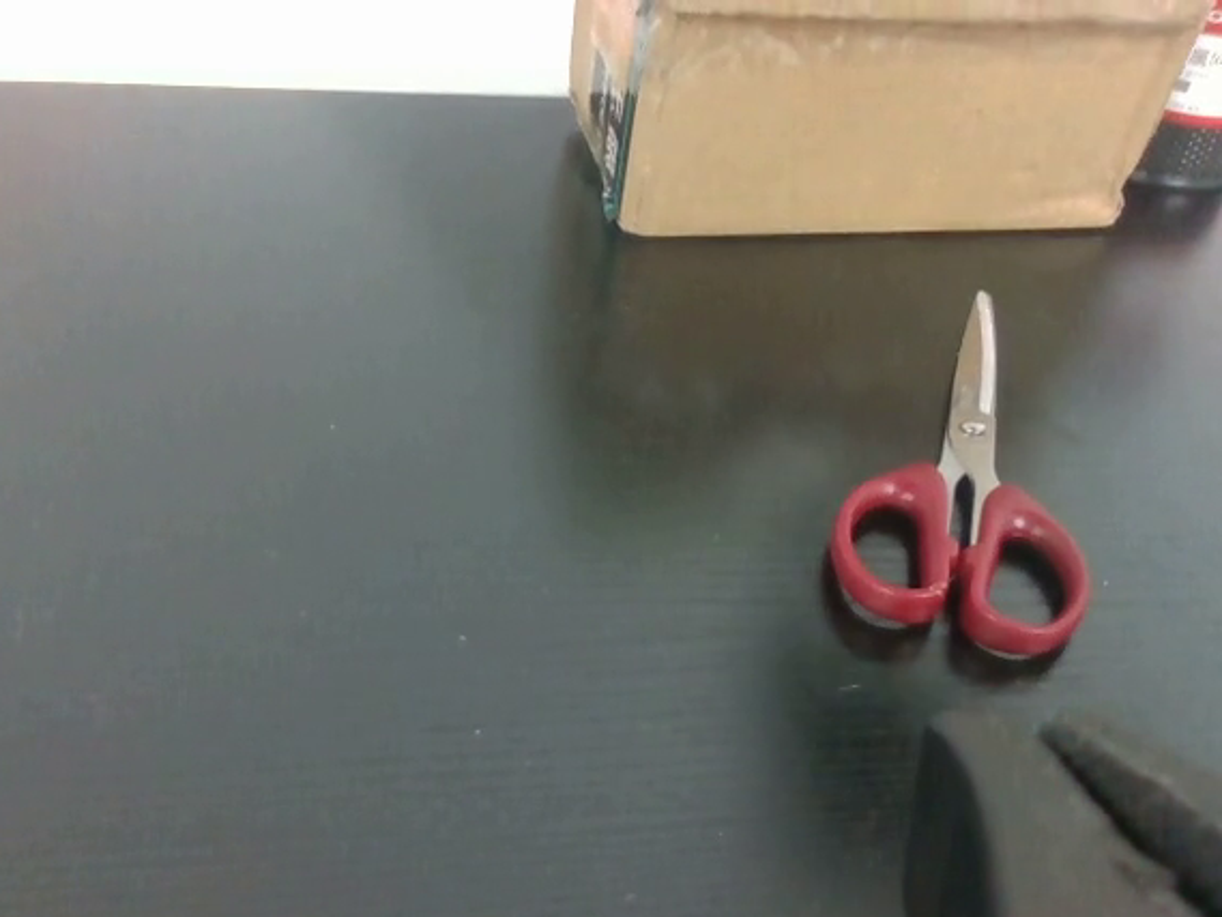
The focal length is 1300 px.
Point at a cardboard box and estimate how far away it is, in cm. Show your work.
Pixel: (737, 117)
Edge pixels: (578, 118), (1158, 118)
Span in the image = 1158 − 578 = 580 px
True span ≈ 21.3 cm
Distance = focal length × true span ÷ span in the image = 1300 × 21.3 ÷ 580 = 47.7 cm
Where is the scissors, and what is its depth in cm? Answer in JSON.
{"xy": [918, 492], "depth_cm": 35.4}
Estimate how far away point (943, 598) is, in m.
0.327
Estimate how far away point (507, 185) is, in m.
0.498
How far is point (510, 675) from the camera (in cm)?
30.5
